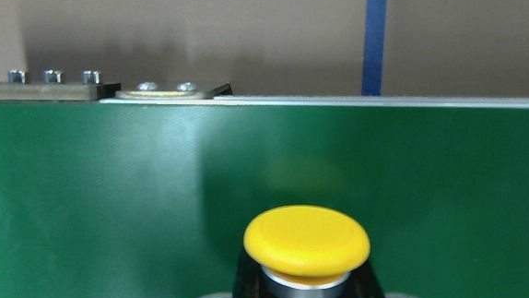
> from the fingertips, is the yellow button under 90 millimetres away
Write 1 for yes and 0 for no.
1
